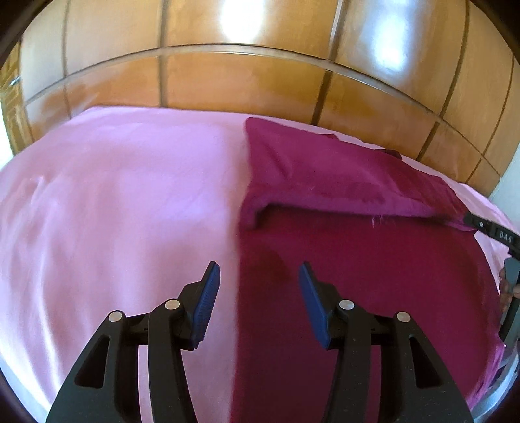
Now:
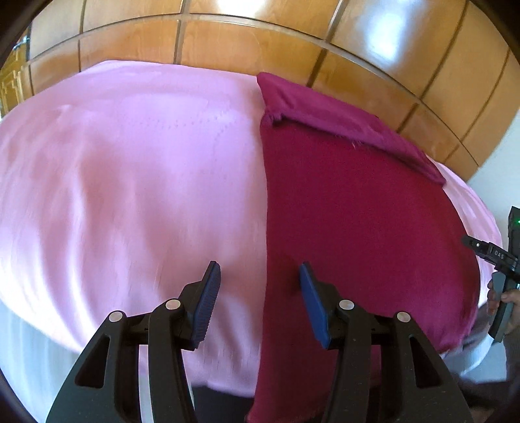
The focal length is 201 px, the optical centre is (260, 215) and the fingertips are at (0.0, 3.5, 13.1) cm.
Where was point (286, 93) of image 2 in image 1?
[280, 153]
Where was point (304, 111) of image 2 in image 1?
[302, 182]
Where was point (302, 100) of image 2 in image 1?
[301, 160]
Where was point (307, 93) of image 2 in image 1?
[309, 144]
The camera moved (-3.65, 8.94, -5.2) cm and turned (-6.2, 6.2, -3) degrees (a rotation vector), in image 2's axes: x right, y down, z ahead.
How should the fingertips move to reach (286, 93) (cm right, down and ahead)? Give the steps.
Same point in image 1: (280, 153)
Lens distortion: too large to triangulate
Estimated depth ≈ 23.8 cm
Right of the camera ≈ 3.7 cm
Down from the camera ≈ -16.8 cm
From the fingertips = (right, down, depth) - fingertips = (3.7, -16.8, 23.8) - (0.0, 3.5, 13.1) = (3.7, -20.3, 10.7) cm
Would the fingertips close on that exact spot? no
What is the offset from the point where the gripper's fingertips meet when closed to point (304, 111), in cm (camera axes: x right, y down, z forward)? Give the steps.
Same point in image 1: (302, 182)
Lens distortion: too large to triangulate
Estimated depth ≈ 22.6 cm
Right of the camera ≈ 5.6 cm
Down from the camera ≈ -13.2 cm
From the fingertips = (right, down, depth) - fingertips = (5.6, -13.2, 22.6) - (0.0, 3.5, 13.1) = (5.6, -16.7, 9.5) cm
Would the fingertips close on that exact spot? no
